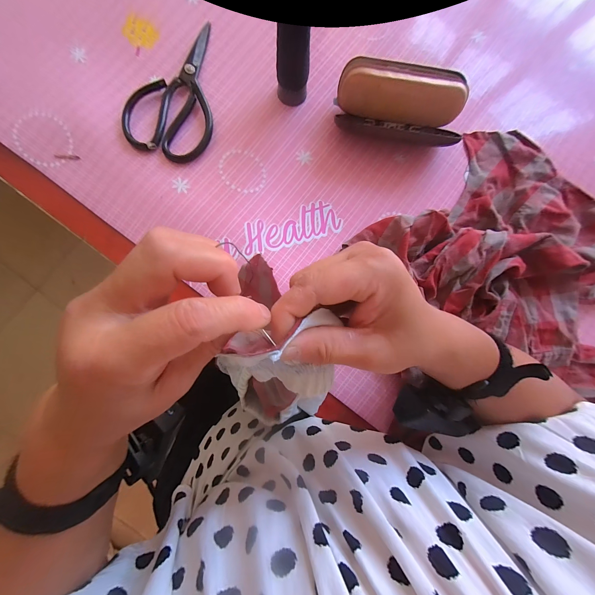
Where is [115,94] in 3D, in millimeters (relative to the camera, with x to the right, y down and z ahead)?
(-237, -264, 333)

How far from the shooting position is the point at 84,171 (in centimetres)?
32.5

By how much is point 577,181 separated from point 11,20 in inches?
31.24

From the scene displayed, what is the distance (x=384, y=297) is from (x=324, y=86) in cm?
35.5

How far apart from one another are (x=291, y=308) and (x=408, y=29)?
471mm

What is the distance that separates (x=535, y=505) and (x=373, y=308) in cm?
21.9

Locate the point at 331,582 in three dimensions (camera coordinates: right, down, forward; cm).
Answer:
(2.0, 16.6, 14.9)

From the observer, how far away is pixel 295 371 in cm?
15.9

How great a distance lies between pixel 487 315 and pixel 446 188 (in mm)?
178

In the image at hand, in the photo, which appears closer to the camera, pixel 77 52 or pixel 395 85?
pixel 395 85

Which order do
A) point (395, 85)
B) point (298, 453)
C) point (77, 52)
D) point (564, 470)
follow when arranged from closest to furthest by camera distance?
point (564, 470) < point (298, 453) < point (395, 85) < point (77, 52)

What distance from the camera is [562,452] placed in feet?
0.645

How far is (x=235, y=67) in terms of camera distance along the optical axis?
1.141 ft

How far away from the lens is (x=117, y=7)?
13.44 inches

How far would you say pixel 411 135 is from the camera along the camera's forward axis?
34.8cm

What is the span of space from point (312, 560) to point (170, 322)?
0.179 meters

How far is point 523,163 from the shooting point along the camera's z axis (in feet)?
1.140

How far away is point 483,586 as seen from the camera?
14.2cm

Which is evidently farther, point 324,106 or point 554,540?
point 324,106

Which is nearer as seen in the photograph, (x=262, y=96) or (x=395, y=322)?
(x=395, y=322)

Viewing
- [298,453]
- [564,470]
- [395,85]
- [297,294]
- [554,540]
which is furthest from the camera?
[395,85]

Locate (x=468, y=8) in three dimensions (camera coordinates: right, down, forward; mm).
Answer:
(241, -407, 361)

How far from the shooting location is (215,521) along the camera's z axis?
220mm
